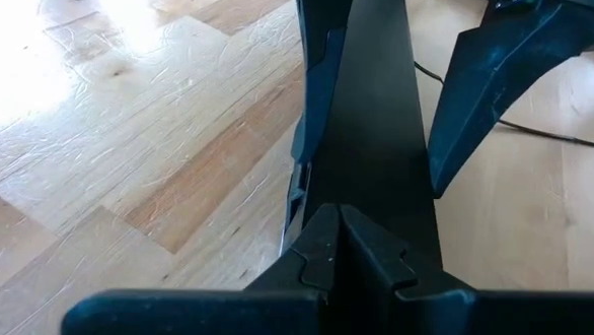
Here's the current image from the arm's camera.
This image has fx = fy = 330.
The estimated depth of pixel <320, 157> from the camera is 5.1in.
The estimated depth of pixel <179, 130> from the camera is 6.1in.
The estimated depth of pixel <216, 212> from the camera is 5.2in.
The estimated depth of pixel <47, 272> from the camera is 4.4in.
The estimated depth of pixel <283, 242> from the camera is 5.1in.
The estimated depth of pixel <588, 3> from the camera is 3.9in.
